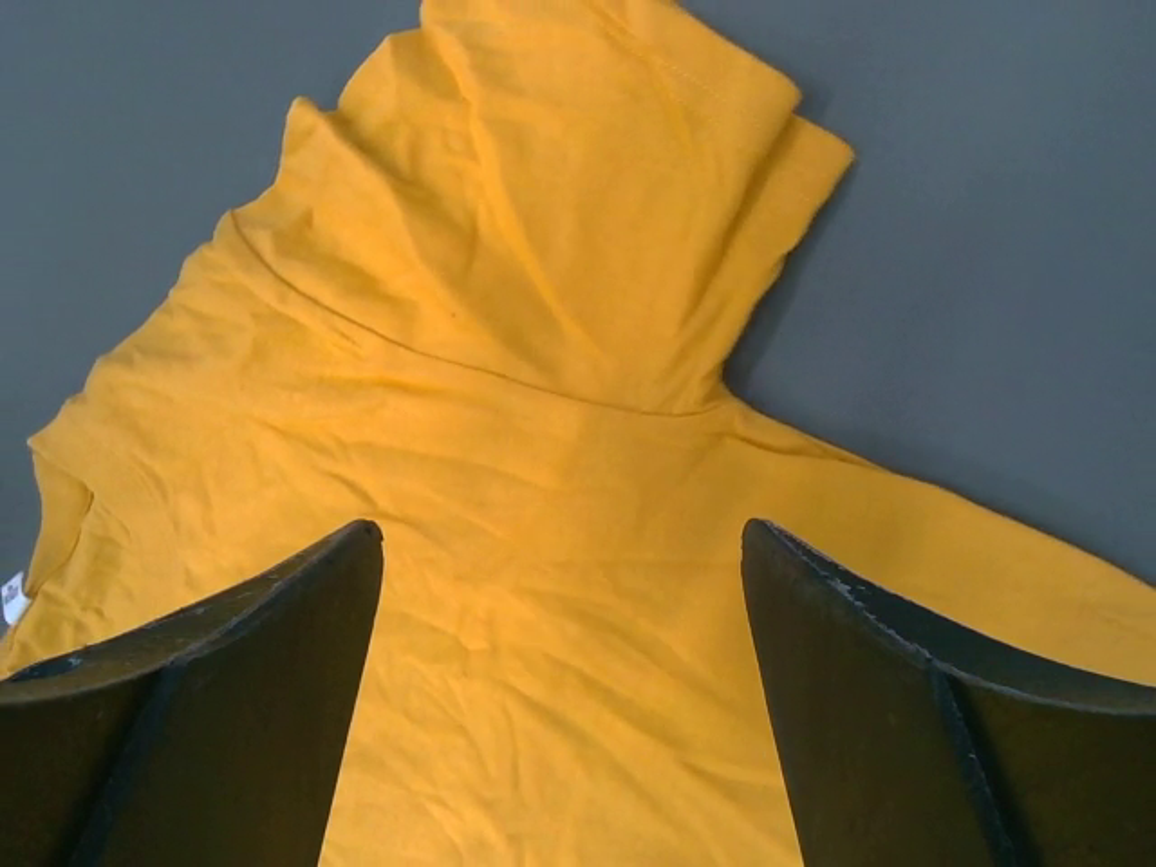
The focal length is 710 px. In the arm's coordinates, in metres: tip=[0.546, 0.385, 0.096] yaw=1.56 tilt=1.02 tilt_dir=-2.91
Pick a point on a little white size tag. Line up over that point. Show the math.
Little white size tag: pixel (13, 596)
Where the gripper would land: (638, 529)
Error right in the image ≈ -0.268 m
Error up in the image ≈ -0.032 m
Image right, in the arm's axes = (cos(yaw), sin(yaw)) = (cos(1.56), sin(1.56)) = (0.011, 1.000)
Image up, in the arm's axes = (-sin(yaw), cos(yaw)) = (-1.000, 0.011)
Move = error right × image right + error up × image up = -0.268 × (0.011, 1.000) + (-0.032) × (-1.000, 0.011) = (0.029, -0.268) m
Goal = tip + move = (0.546, 0.385) + (0.029, -0.268) = (0.575, 0.117) m
Length of the move = √(0.029² + (-0.268)²) = 0.270 m
Lined up before moving (within 0.02 m)? 0.270 ≥ 0.02, so no
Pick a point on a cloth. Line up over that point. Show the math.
Cloth: pixel (466, 324)
Where the gripper would land: (638, 529)
Error right in the image ≈ -0.056 m
Error up in the image ≈ 0.065 m
Image right, in the arm's axes = (cos(yaw), sin(yaw)) = (cos(1.56), sin(1.56)) = (0.011, 1.000)
Image up, in the arm's axes = (-sin(yaw), cos(yaw)) = (-1.000, 0.011)
Move = error right × image right + error up × image up = -0.056 × (0.011, 1.000) + 0.065 × (-1.000, 0.011) = (-0.066, -0.055) m
Goal = tip + move = (0.546, 0.385) + (-0.066, -0.055) = (0.480, 0.330) m
Length of the move = √((-0.066)² + (-0.055)²) = 0.086 m
Lined up before moving (within 0.02 m)? 0.086 ≥ 0.02, so no
